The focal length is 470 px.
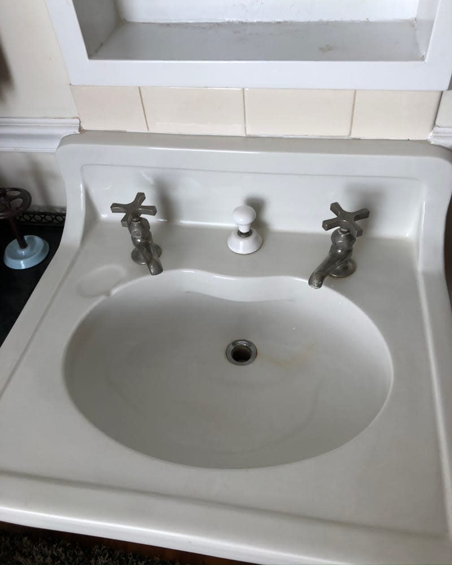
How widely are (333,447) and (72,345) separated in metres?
0.40

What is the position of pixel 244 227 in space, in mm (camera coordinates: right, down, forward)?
(31, -90, 771)

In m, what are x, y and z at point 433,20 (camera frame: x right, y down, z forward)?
(0.27, -0.34, 0.61)

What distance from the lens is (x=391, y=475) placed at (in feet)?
1.75

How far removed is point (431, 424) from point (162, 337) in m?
0.44

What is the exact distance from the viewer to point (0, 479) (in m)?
0.56

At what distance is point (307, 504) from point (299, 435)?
6.2 inches

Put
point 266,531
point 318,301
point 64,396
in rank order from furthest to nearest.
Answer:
point 318,301
point 64,396
point 266,531

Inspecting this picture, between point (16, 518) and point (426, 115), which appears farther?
point (426, 115)

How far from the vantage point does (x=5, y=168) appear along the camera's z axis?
35.8 inches

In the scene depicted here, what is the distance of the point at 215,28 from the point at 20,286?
1.82 feet

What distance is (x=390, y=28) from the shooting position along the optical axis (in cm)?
71

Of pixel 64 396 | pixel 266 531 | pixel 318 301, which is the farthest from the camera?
pixel 318 301

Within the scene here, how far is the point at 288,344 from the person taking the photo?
789 millimetres

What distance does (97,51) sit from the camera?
2.38ft

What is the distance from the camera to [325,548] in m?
0.48

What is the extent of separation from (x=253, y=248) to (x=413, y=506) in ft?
1.44

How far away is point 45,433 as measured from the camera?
23.5 inches

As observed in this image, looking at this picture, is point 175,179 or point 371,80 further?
point 175,179

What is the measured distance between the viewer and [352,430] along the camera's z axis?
64 centimetres

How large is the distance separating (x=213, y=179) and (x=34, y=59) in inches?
13.5

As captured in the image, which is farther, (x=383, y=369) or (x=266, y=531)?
(x=383, y=369)

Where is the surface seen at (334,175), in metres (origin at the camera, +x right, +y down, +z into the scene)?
(0.17, -0.16, 0.72)
